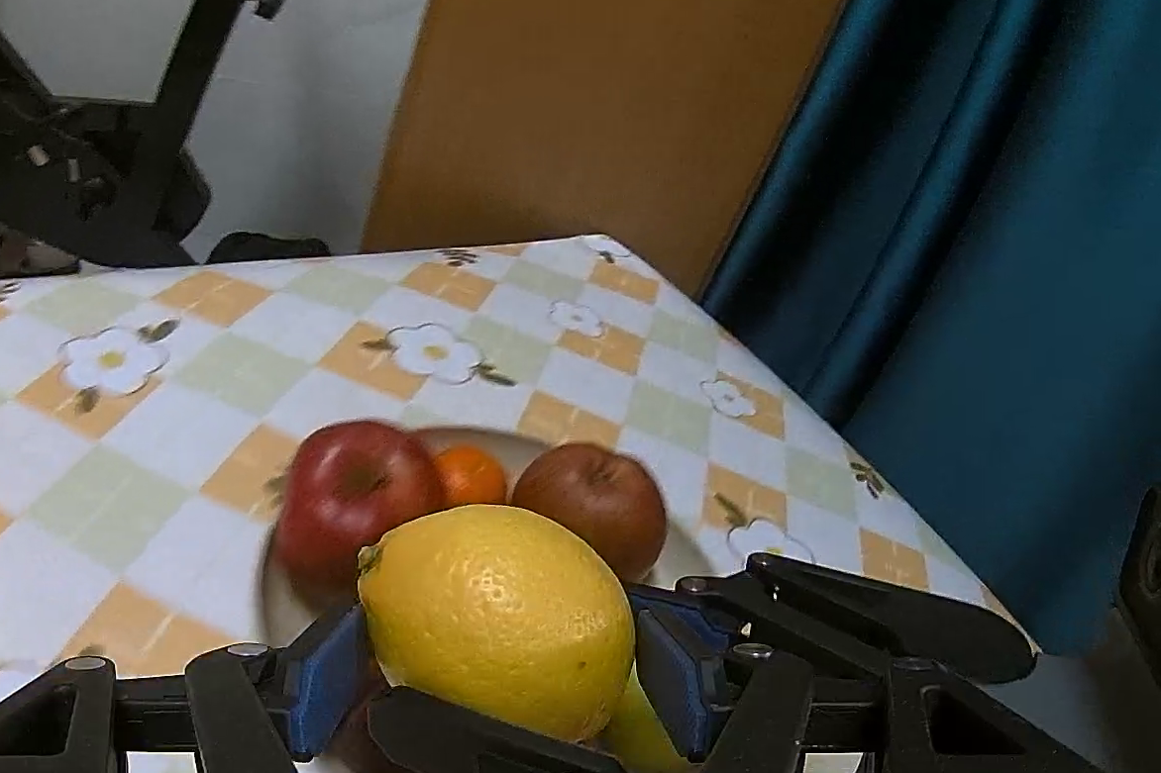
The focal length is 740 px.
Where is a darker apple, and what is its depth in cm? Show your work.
Pixel: (592, 503)
Opposite edges: (536, 456), (664, 544)
Size in the image = √((664 - 536)² + (544 - 456)²) = 155 px
Real size ≈ 6.2 cm
Distance = focal length × real size / size in the image = 740 × 6.2 / 155 = 29.6 cm
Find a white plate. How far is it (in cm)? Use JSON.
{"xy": [685, 553], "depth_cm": 32.2}
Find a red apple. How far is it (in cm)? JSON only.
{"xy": [358, 494], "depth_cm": 24.3}
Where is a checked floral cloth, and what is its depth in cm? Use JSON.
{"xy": [17, 443], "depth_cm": 27.6}
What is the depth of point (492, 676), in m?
0.14
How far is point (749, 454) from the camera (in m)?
0.44
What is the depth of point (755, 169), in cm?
58.8
